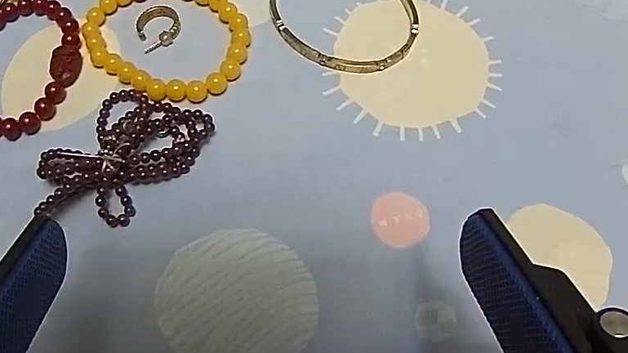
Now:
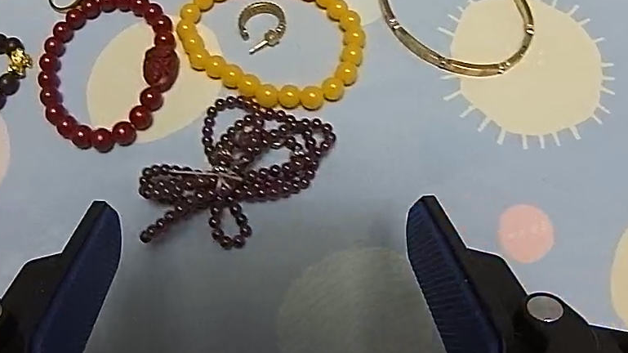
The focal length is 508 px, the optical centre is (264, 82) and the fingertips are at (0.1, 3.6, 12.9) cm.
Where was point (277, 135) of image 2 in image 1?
[161, 124]
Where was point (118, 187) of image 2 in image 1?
[22, 173]
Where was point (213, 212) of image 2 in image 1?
[99, 192]
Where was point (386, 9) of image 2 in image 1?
[274, 12]
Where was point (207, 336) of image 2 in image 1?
[90, 308]
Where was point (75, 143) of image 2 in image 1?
out of view
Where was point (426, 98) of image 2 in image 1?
[306, 92]
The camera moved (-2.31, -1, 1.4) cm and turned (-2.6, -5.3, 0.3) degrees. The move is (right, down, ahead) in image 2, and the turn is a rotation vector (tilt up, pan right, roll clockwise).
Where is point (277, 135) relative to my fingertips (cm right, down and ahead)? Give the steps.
Match in image 1: (161, 124)
Lens distortion: small
Without the rotation = (161, 124) rotated by (2.6, 5.3, -0.3) degrees = (210, 101)
Parallax in x = 210 − 277 = -67 px
Pixels from centre = 210 − 264 = -54 px
Depth = (focal length × move right − pixels from centre × move ahead) ÷ parallax = (508 × (-2.31) − (-54) × 1.4) ÷ (-67) = (-1173.48 − (-75.6)) ÷ (-67) = -1097.88 ÷ (-67) = 16.4 cm
Right of the camera = (x − centre x) × depth ÷ focal length = (277 − 264) × 16.4 ÷ 508 = 0.4 cm
Down from the camera = (y − centre y) × depth ÷ focal length = (135 − 82) × 16.4 ÷ 508 = 1.7 cm
Offset = (right, down, depth) − fingertips = (0.4, 1.7, 16.4) − (0.1, 3.6, 12.9) = (0.3, -1.9, 3.5) cm
Between the fingers? no
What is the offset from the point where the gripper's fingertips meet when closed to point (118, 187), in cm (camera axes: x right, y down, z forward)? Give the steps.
Match in image 1: (22, 173)
Lens distortion: large, but it has little effect on this depth
Without the rotation = (22, 173) rotated by (2.6, 5.3, -0.3) degrees = (79, 147)
Parallax in y = 147 − 187 = -40 px
Pixels from centre = 147 − 82 = 65 px
Depth = (focal length × move down − pixels from centre × move ahead) ÷ parallax = (508 × (-1) − 65 × 1.4) ÷ (-40) = (-508 − 91) ÷ (-40) = -599 ÷ (-40) = 15.0 cm
Right of the camera ≈ -4.5 cm
Down from the camera ≈ 3.2 cm
Offset = (right, down, depth) − fingertips = (-4.5, 3.2, 15.0) − (0.1, 3.6, 12.9) = (-4.6, -0.4, 2.1) cm
Between the fingers? no
